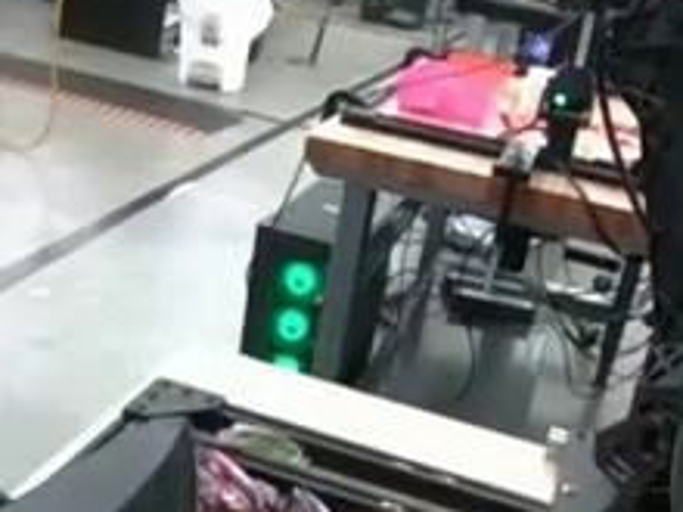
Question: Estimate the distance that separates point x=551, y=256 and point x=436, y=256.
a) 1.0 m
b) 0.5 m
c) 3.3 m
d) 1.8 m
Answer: b

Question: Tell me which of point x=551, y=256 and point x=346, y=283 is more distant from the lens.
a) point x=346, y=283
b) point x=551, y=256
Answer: b

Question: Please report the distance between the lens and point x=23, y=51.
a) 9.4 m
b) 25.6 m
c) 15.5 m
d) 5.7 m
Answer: d

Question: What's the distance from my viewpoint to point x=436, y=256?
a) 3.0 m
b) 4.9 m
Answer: a

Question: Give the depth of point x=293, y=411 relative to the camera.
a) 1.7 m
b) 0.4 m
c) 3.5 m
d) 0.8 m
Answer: d

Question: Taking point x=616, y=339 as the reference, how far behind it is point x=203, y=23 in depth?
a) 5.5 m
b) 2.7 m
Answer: b

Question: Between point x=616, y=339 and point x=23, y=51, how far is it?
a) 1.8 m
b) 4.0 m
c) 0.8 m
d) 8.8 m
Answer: b

